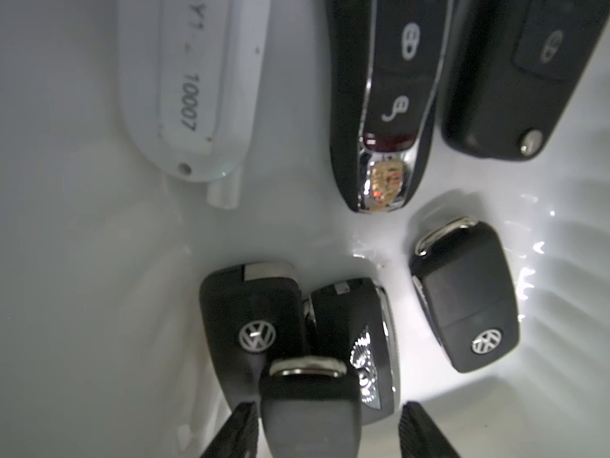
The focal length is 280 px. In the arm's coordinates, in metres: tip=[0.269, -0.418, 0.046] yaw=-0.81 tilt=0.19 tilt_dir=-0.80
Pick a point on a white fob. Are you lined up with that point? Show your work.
White fob: pixel (195, 87)
Going straight down, the gripper lands at: (326, 414)
Error right in the image: about -0.028 m
Error up in the image: about 0.091 m
Image right, in the arm's axes = (cos(yaw), sin(yaw)) = (cos(-0.81), sin(-0.81)) = (0.689, -0.724)
Image up, in the arm's axes = (-sin(yaw), cos(yaw)) = (0.724, 0.689)
Move = error right * image right + error up * image up = -0.028 * (0.689, -0.724) + 0.091 * (0.724, 0.689) = (0.047, 0.083) m
Target = tip + move = (0.269, -0.418) + (0.047, 0.083) = (0.316, -0.335) m
Distance to move = sqrt(0.047^2 + 0.083^2) = 0.095 m
Lined up (within 0.02 m)? 0.095 >= 0.02, so no
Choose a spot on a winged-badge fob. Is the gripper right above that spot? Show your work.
Winged-badge fob: pixel (364, 343)
Going straight down, the gripper lands at: (326, 414)
Error right in the image: about 0.017 m
Error up in the image: about 0.013 m
Image right, in the arm's axes = (cos(yaw), sin(yaw)) = (cos(-0.81), sin(-0.81)) = (0.689, -0.724)
Image up, in the arm's axes = (-sin(yaw), cos(yaw)) = (0.724, 0.689)
Move = error right * image right + error up * image up = 0.017 * (0.689, -0.724) + 0.013 * (0.724, 0.689) = (0.021, -0.003) m
Target = tip + move = (0.269, -0.418) + (0.021, -0.003) = (0.290, -0.421) m
Distance to move = sqrt(0.021^2 + (-0.003)^2) = 0.021 m
Lined up (within 0.02 m)? 0.021 >= 0.02, so no
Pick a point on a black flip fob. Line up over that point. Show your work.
Black flip fob: pixel (512, 78)
Going straight down, the gripper lands at: (326, 414)
Error right in the image: about 0.053 m
Error up in the image: about 0.093 m
Image right, in the arm's axes = (cos(yaw), sin(yaw)) = (cos(-0.81), sin(-0.81)) = (0.689, -0.724)
Image up, in the arm's axes = (-sin(yaw), cos(yaw)) = (0.724, 0.689)
Move = error right * image right + error up * image up = 0.053 * (0.689, -0.724) + 0.093 * (0.724, 0.689) = (0.104, 0.026) m
Target = tip + move = (0.269, -0.418) + (0.104, 0.026) = (0.373, -0.392) m
Distance to move = sqrt(0.104^2 + 0.026^2) = 0.107 m
Lined up to begin with (within 0.02 m)? 0.107 >= 0.02, so no
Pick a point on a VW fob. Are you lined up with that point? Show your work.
VW fob: pixel (251, 321)
Going straight down, the gripper lands at: (326, 414)
Error right in the image: about -0.023 m
Error up in the image: about 0.027 m
Image right, in the arm's axes = (cos(yaw), sin(yaw)) = (cos(-0.81), sin(-0.81)) = (0.689, -0.724)
Image up, in the arm's axes = (-sin(yaw), cos(yaw)) = (0.724, 0.689)
Move = error right * image right + error up * image up = -0.023 * (0.689, -0.724) + 0.027 * (0.724, 0.689) = (0.004, 0.035) m
Target = tip + move = (0.269, -0.418) + (0.004, 0.035) = (0.273, -0.383) m
Distance to move = sqrt(0.004^2 + 0.035^2) = 0.035 m
Lined up (within 0.02 m)? 0.035 >= 0.02, so no
